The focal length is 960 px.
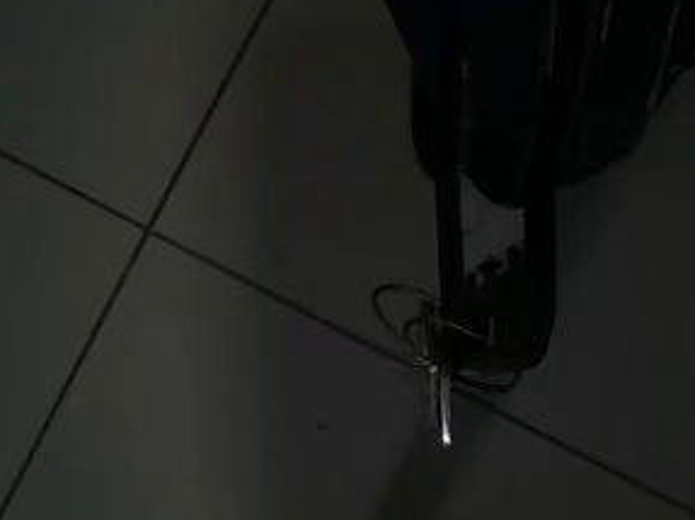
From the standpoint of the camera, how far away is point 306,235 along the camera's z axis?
69.1 centimetres

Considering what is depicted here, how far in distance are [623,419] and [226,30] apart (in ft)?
1.306

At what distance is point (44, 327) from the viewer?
70.0 centimetres

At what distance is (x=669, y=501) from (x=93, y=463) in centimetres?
42.3

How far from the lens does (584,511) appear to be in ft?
2.271

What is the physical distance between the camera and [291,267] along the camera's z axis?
0.693 m

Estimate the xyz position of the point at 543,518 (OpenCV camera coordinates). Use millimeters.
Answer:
(145, 193, 694)

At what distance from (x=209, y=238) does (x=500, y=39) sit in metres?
0.623

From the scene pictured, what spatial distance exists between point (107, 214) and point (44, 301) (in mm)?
76

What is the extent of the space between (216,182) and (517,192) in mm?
607

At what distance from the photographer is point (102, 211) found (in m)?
0.695

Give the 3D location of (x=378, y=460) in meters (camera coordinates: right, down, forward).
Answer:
(0.023, 0.147, 0.698)

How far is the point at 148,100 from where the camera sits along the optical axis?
688mm

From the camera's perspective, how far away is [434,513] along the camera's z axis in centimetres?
69.8

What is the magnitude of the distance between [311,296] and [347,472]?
0.132m

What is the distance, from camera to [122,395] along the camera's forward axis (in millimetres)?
702

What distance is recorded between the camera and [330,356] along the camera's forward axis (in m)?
0.695

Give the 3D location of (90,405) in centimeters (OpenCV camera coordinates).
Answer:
(-18.2, 10.5, 70.3)
